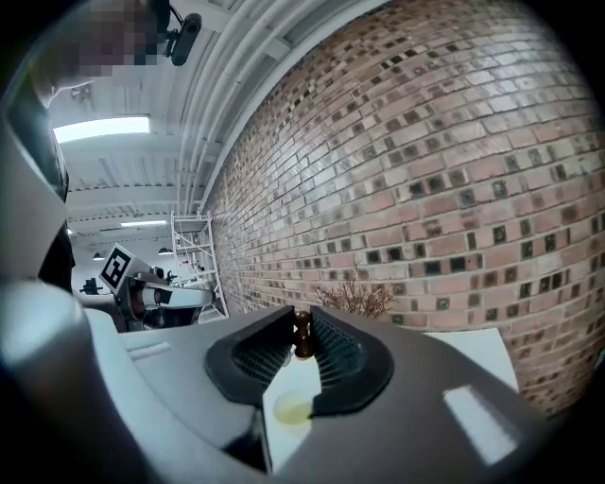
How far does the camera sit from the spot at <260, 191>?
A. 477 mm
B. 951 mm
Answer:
B. 951 mm
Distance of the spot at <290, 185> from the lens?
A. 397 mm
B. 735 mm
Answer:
B. 735 mm
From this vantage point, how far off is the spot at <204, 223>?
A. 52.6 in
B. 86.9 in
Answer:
B. 86.9 in
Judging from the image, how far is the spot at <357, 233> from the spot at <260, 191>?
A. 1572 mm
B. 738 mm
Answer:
B. 738 mm
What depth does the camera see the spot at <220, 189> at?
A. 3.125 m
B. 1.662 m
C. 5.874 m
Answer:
B. 1.662 m
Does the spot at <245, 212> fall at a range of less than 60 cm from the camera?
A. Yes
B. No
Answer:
B. No
